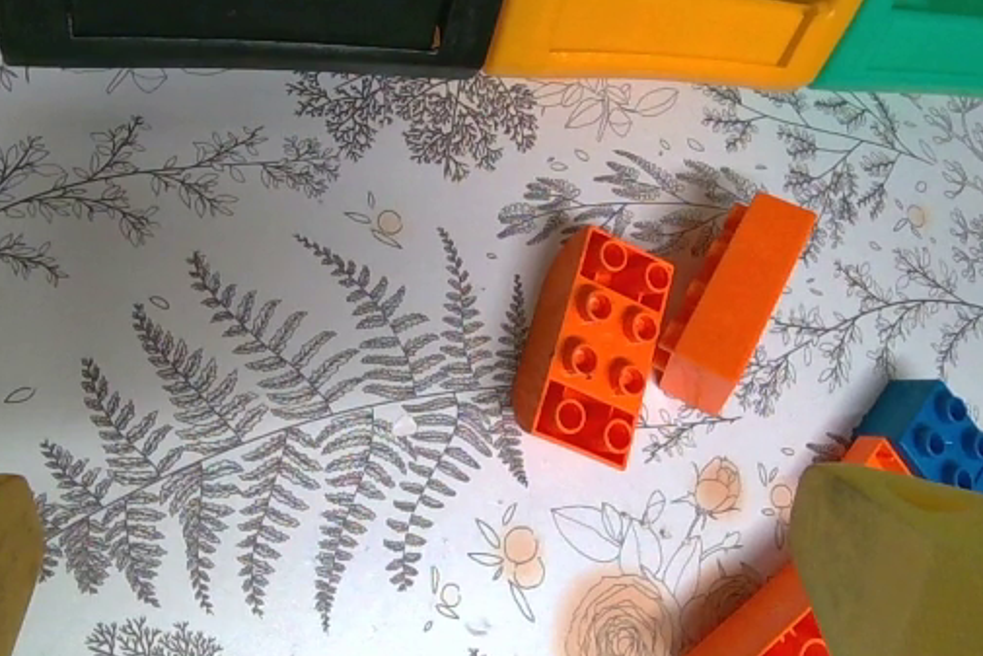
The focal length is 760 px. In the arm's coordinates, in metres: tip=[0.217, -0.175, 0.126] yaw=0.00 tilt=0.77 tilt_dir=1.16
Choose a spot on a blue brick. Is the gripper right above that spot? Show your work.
Blue brick: at (939, 431)
Where the gripper would land: (255, 459)
Error right in the image ≈ 0.225 m
Error up in the image ≈ 0.004 m
Image right, in the arm's axes = (cos(yaw), sin(yaw)) = (cos(0.00), sin(0.00)) = (1.000, 0.000)
Image up, in the arm's axes = (-sin(yaw), cos(yaw)) = (0.000, 1.000)
Move = error right · image right + error up · image up = 0.225 · (1.000, 0.000) + 0.004 · (0.000, 1.000) = (0.225, 0.004) m
Goal = tip + move = (0.217, -0.175) + (0.225, 0.004) = (0.442, -0.171) m
Distance to move = √(0.225² + 0.004²) = 0.225 m
Lined up (within 0.02 m)? 0.225 ≥ 0.02, so no
